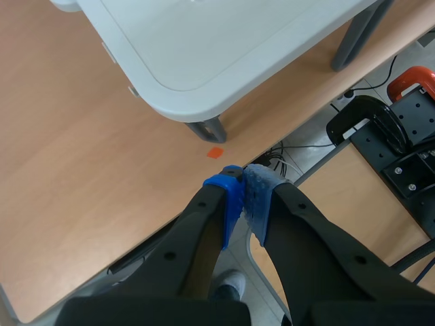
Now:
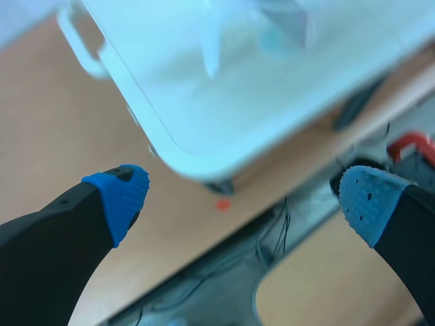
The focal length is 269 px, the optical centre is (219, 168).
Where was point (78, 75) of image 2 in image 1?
[51, 17]
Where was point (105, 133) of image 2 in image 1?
[88, 82]
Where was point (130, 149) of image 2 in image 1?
[116, 98]
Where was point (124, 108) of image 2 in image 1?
[106, 53]
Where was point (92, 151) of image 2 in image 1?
[77, 102]
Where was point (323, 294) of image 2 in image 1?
hidden
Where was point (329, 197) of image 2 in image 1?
[326, 145]
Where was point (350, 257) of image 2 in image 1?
[344, 199]
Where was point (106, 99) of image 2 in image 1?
[85, 44]
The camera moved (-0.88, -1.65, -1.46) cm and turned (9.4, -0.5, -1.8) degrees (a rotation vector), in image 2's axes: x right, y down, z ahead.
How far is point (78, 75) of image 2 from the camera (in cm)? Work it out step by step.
Same point in image 1: (51, 17)
Lens distortion: small
Corrected for the turn = (51, 17) rotated by (-9.4, 0.5, 1.8) degrees = (70, 67)
Disparity in x = 70 - 78 = -8 px, too small to triangulate
Estimated depth ≈ 62.1 cm
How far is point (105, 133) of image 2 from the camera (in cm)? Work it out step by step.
Same point in image 1: (88, 82)
Lens distortion: small
Corrected for the turn = (88, 82) rotated by (-9.4, 0.5, 1.8) degrees = (98, 125)
Disparity in y = 125 - 133 = -8 px, too small to triangulate
Estimated depth ≈ 56.8 cm
